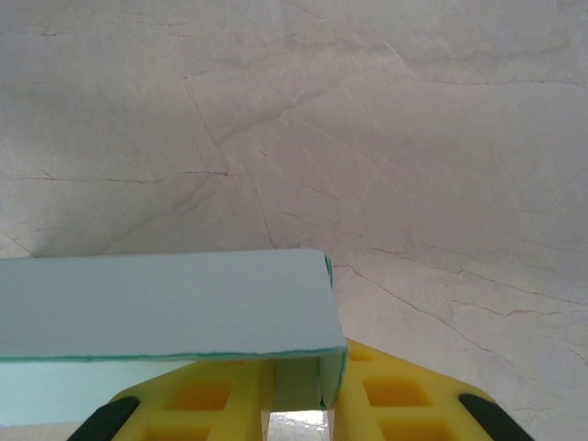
Tell me how far into the scene the paper box located at (165, 317) sits, measured from the camera.

7.9 centimetres

Given 30 centimetres, is point (116, 86) nearer the camera than that? (yes/no)

yes

